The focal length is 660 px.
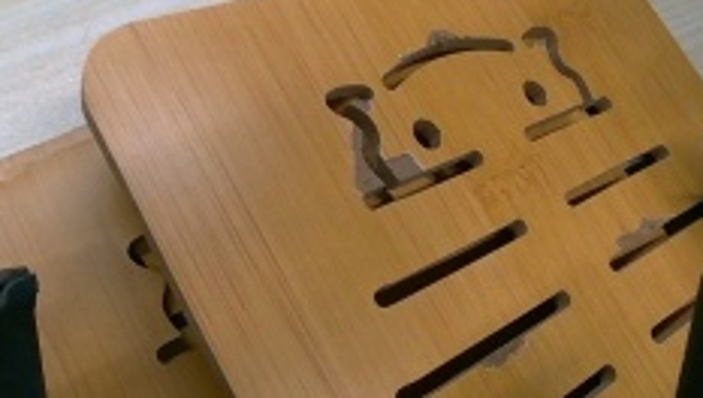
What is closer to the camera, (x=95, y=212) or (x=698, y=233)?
(x=95, y=212)

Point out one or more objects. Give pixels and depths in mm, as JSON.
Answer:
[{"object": "top board", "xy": [309, 200], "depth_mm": 109}]

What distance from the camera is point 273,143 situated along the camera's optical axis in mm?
110

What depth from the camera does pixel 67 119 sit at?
0.130 m

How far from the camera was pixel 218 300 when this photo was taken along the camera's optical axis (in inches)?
3.75

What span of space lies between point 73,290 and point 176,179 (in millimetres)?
31

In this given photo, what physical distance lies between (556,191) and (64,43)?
10.4 centimetres

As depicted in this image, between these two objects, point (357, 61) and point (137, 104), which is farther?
point (357, 61)

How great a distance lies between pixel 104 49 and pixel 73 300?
0.043m

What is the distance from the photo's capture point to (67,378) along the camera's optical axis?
106 mm

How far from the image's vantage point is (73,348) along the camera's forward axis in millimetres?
108

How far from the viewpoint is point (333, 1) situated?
12.9 centimetres

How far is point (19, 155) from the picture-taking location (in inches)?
4.73

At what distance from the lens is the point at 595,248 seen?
13.0 cm

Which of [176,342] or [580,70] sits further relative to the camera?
[580,70]

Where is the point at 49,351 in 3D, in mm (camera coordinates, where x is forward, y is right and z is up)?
(107, -52, -26)

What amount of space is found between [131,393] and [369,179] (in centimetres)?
5.5

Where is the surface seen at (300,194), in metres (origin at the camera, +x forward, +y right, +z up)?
(0.108, -0.009, 0.001)
